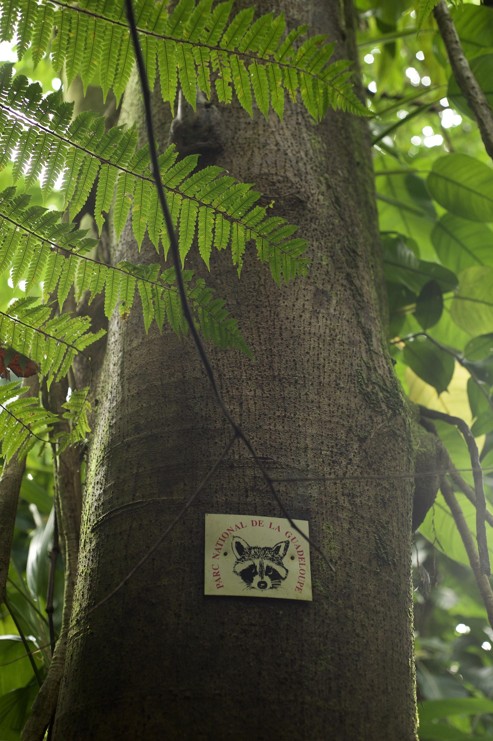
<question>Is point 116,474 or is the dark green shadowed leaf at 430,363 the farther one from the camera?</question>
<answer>The dark green shadowed leaf at 430,363.</answer>
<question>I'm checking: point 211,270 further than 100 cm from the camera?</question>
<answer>Nope.</answer>
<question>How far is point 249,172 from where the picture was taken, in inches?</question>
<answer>34 in.</answer>
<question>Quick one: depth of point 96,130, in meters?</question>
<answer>0.69 m.</answer>
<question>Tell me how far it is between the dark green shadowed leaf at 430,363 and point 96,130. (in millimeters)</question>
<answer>711 mm.</answer>
